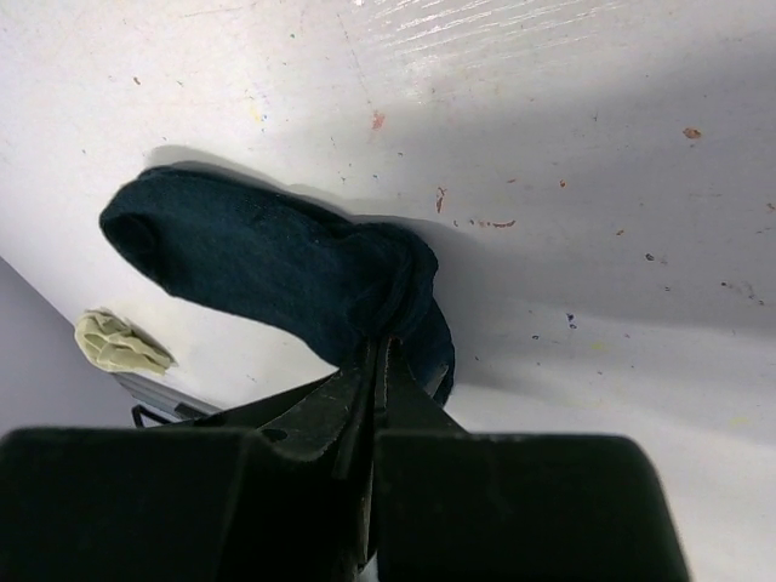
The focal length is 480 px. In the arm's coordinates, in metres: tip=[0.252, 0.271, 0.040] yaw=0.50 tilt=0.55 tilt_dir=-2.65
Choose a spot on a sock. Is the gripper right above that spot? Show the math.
Sock: at (262, 255)
Spot straight below the gripper: (426, 288)
Gap right in the picture ≈ -0.067 m
Gap up in the picture ≈ -0.009 m, ignoring height (the point only appears above the landing spot because of the viewpoint)
Picture right, in the arm's axes = (cos(yaw), sin(yaw)) = (cos(0.50), sin(0.50)) = (0.878, 0.479)
Picture up, in the arm's axes = (-sin(yaw), cos(yaw)) = (-0.479, 0.878)
Move = gap right * picture right + gap up * picture up = -0.067 * (0.878, 0.479) + (-0.009) * (-0.479, 0.878) = (-0.055, -0.040) m
New position = tip + move = (0.252, 0.271) + (-0.055, -0.040) = (0.197, 0.231) m
Distance to move = sqrt((-0.055)^2 + (-0.040)^2) = 0.068 m
Lined up (within 0.02 m)? 0.068 >= 0.02, so no
